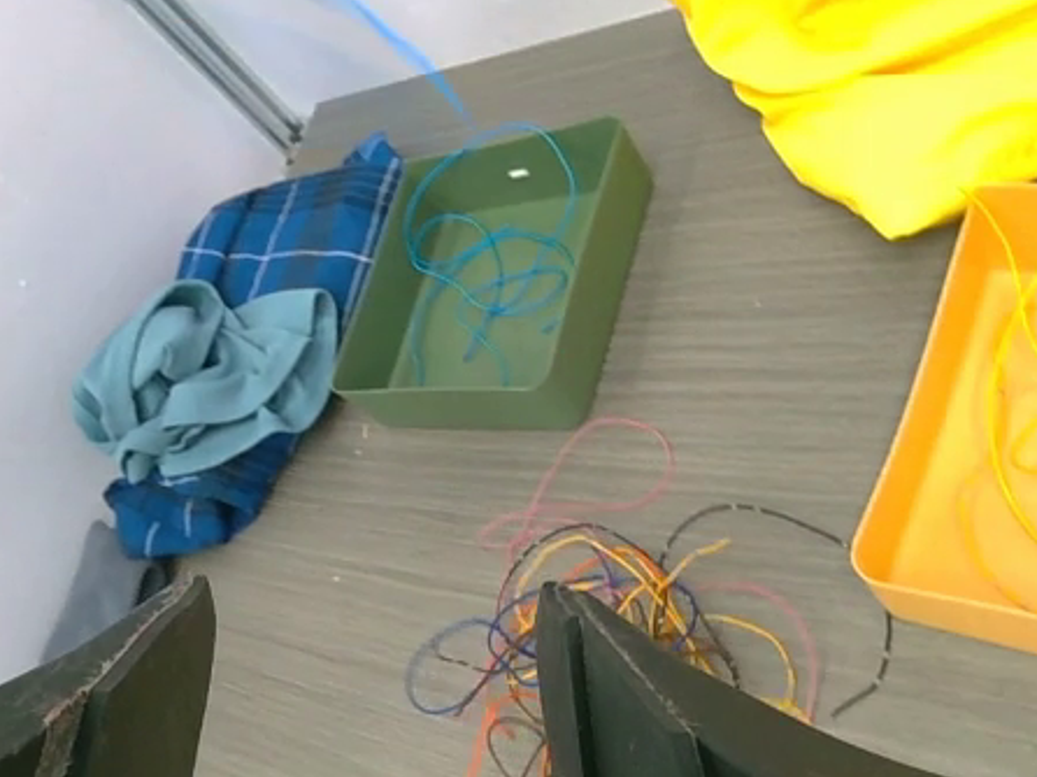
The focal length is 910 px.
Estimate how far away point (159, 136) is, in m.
0.890
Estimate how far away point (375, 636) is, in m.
0.617
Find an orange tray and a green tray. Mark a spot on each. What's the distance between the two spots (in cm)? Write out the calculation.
Orange tray: pixel (938, 501), depth ≈ 43.7 cm
Green tray: pixel (510, 182), depth ≈ 67.4 cm
Difference across the image ≈ 29.5 cm
Depth difference = 67.4 - 43.7 = 23.7 cm
Straight-line distance = √(difference across the image² + depth difference²) = √(29.5² + 23.7²) = 37.8 cm
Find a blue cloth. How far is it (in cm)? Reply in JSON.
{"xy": [194, 380], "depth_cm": 71.3}
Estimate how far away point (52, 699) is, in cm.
9.3
